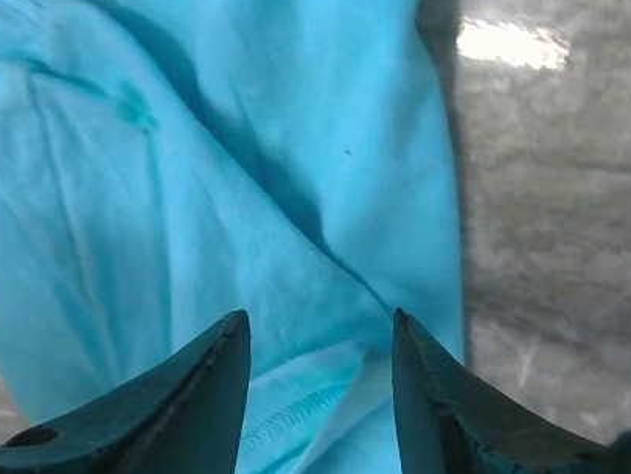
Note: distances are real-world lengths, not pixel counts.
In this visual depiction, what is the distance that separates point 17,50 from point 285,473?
15.4cm

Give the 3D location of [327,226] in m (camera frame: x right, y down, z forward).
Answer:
(0.003, -0.003, 0.160)

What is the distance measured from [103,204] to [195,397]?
125 millimetres

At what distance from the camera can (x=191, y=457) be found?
94mm

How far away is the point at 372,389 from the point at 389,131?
74 mm

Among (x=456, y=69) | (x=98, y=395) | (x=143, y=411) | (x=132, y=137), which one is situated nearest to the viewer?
(x=143, y=411)

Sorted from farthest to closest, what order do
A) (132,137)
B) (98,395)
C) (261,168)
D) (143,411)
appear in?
(98,395)
(132,137)
(261,168)
(143,411)

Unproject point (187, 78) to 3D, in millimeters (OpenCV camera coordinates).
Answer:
(-37, -45, 177)

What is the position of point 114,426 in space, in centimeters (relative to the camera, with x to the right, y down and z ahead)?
(-2.6, 2.5, 8.1)

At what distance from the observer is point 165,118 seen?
0.179 meters

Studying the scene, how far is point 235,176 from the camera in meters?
0.170

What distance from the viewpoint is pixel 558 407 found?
15.3 centimetres

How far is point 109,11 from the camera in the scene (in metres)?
0.189

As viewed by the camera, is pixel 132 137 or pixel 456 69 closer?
pixel 456 69

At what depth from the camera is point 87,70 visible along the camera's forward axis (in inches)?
7.46

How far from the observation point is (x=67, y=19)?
18.6cm

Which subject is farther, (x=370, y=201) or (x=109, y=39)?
(x=109, y=39)

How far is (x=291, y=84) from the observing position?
6.15 inches

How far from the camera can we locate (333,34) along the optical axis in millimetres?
141

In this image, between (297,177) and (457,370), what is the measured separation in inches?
3.06

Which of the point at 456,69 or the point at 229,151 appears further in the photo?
the point at 229,151

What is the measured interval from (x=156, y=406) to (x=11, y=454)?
0.96 inches

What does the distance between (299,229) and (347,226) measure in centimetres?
1.7
